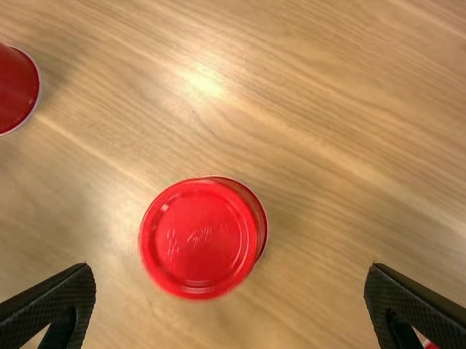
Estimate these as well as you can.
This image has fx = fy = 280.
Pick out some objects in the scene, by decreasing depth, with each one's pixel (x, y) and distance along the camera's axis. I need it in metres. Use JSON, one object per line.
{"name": "red plastic cup", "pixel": [20, 84], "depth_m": 0.259}
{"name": "red plastic cup", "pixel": [200, 238], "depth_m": 0.144}

